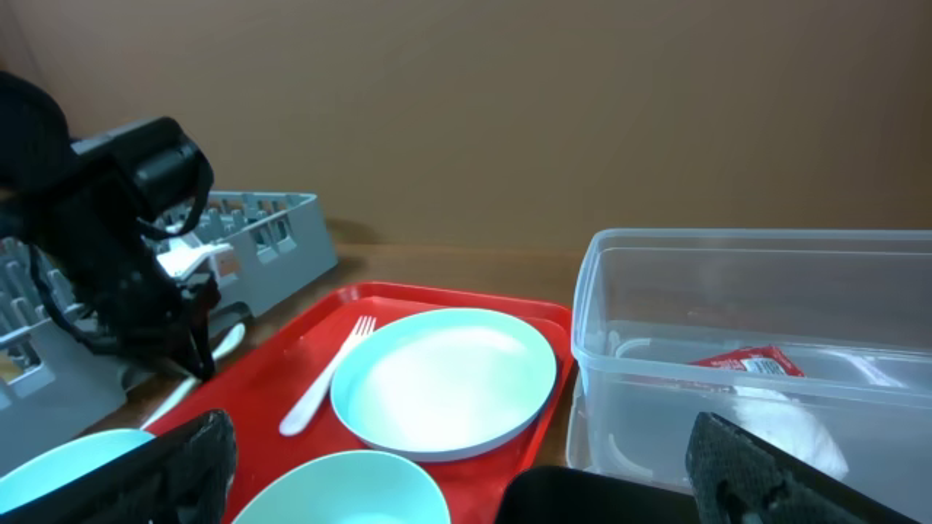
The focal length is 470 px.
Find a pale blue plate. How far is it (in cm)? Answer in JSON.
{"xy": [441, 387], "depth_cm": 39.2}
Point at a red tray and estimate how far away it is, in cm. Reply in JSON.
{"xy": [257, 390], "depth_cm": 42.1}
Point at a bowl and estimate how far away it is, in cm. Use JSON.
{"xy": [367, 486], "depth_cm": 27.7}
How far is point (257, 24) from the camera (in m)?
0.632
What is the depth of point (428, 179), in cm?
64.6
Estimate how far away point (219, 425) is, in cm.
8.9
